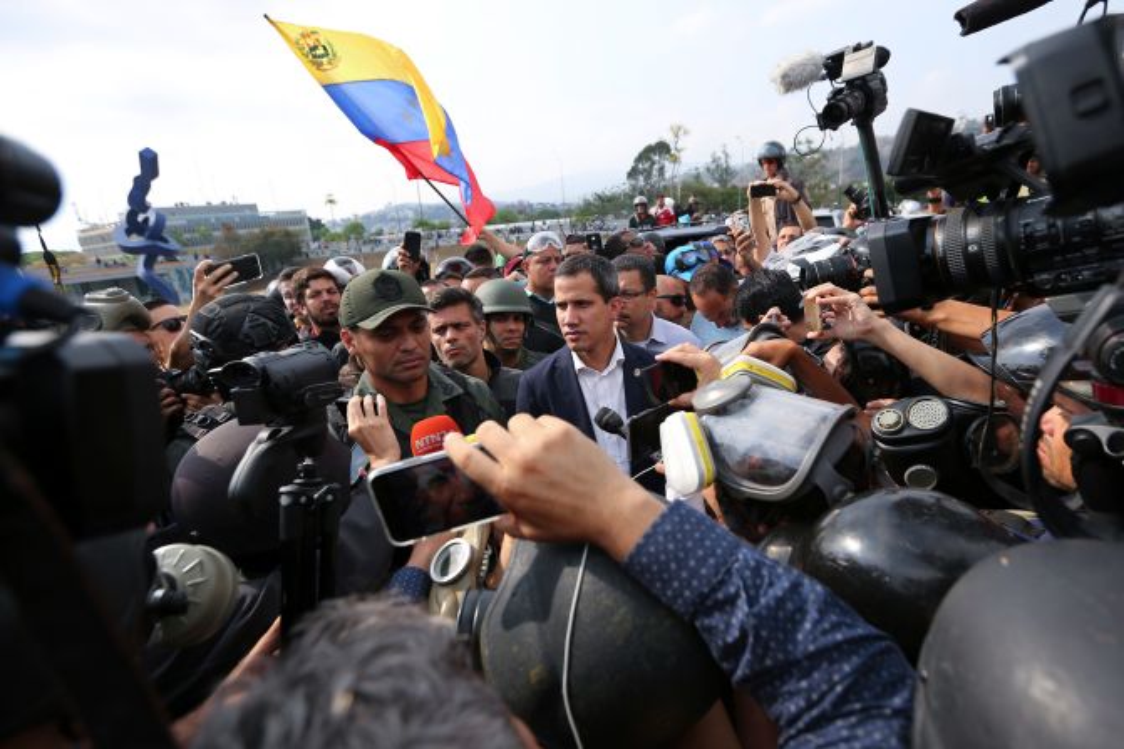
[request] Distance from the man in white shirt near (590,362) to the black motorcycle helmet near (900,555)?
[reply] Approximately 1.187 m
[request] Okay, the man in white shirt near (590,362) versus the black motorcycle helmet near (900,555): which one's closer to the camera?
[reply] The black motorcycle helmet
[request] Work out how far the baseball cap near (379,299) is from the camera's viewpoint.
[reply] Approximately 1.788 m
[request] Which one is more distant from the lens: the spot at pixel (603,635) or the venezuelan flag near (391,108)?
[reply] The venezuelan flag near (391,108)
